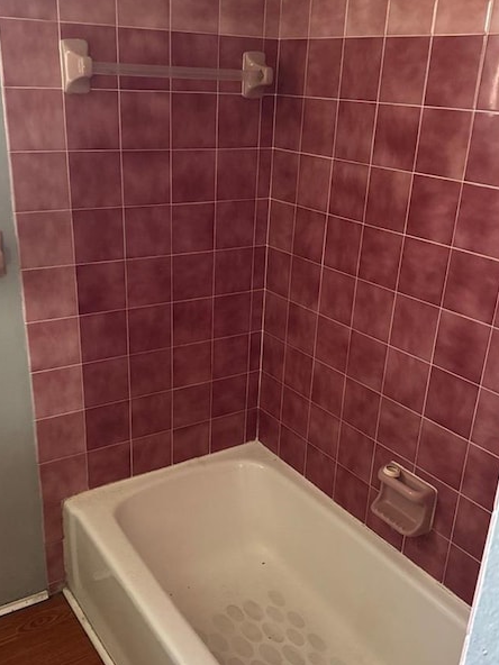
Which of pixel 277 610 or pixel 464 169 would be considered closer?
pixel 464 169

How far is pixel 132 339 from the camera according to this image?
2011 mm

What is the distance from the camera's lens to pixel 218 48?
6.23 feet

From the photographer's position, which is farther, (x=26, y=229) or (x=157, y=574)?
(x=157, y=574)

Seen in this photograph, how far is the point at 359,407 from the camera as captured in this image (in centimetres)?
193

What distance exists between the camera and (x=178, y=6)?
5.92 feet

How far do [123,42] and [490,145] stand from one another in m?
0.95

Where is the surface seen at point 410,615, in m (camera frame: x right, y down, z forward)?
(0.43, 0.76, 1.76)

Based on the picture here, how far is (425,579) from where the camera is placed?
1.78m

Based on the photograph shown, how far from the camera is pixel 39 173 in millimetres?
1715

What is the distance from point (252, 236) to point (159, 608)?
1137 millimetres

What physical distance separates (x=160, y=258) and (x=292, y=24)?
0.76 meters

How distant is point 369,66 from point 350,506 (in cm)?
123

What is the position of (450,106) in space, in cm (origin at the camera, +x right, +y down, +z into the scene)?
(45, -50, 153)

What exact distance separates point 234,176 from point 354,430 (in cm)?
84

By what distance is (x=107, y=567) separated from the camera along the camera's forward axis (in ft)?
5.97

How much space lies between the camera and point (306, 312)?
207 cm

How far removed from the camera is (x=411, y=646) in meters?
1.76

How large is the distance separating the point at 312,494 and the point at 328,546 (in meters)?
0.17

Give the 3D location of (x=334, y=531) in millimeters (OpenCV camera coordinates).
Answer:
(256, 602, 1999)

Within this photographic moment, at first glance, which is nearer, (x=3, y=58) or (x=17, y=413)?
(x=3, y=58)
